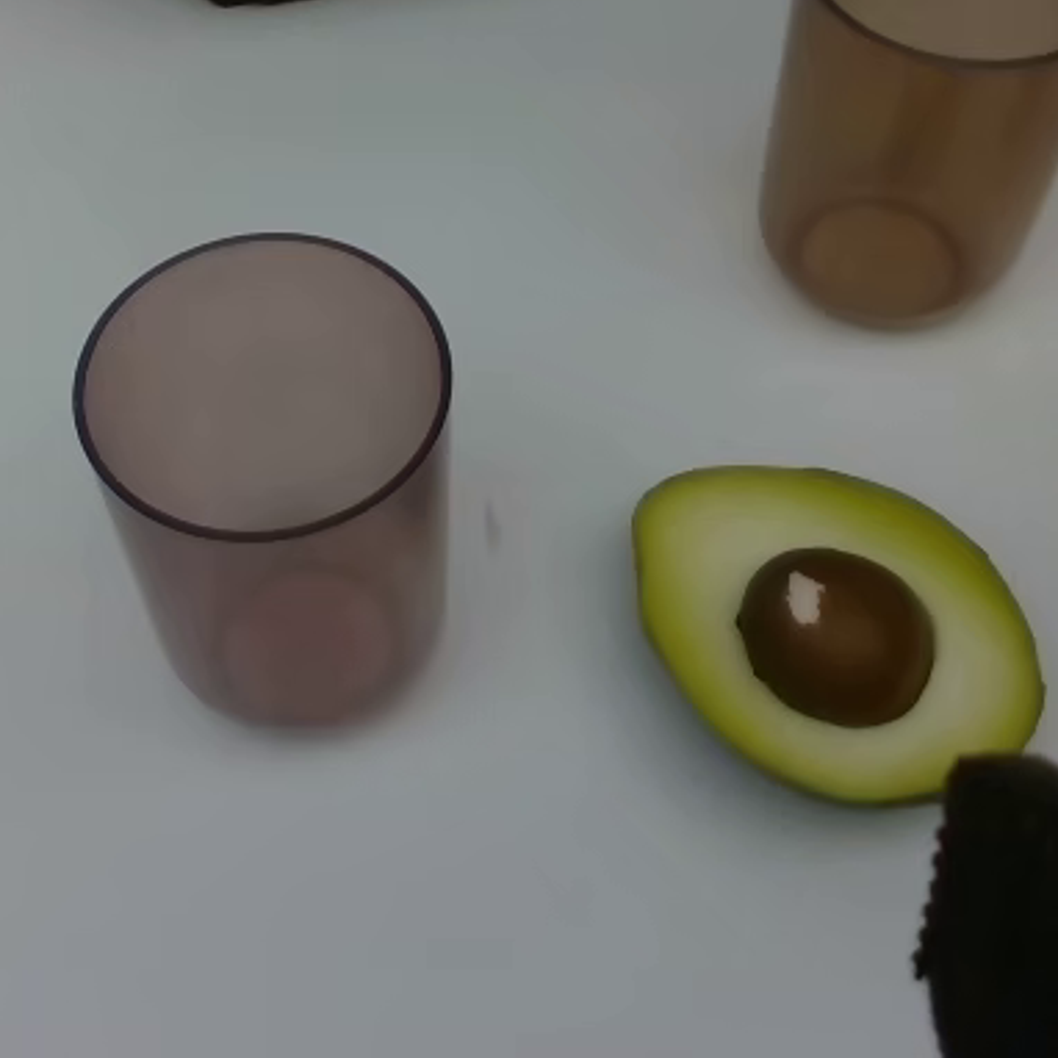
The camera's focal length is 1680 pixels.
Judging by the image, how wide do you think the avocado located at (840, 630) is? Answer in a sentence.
I'd estimate 0.076 m.

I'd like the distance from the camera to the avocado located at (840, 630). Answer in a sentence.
Its depth is about 0.340 m.

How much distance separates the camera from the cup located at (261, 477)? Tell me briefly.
Maybe 0.395 m.

